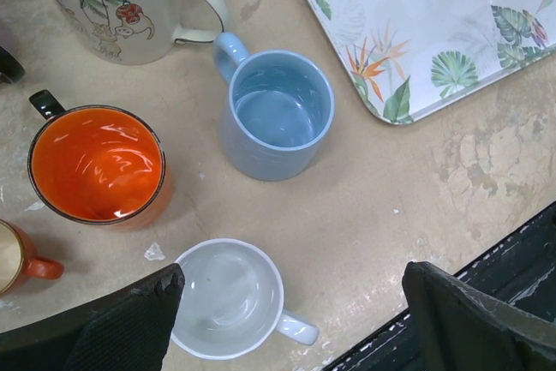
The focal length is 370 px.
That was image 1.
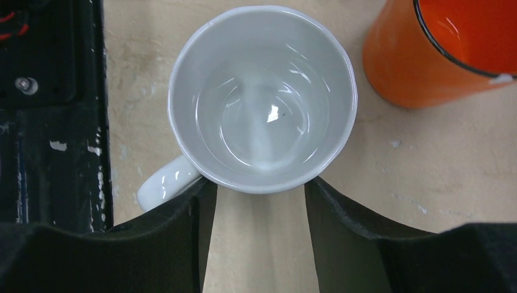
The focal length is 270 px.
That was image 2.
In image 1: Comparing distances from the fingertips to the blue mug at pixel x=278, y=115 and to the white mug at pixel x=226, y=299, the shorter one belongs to the white mug.
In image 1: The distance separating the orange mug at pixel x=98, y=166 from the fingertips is 26.9 cm.
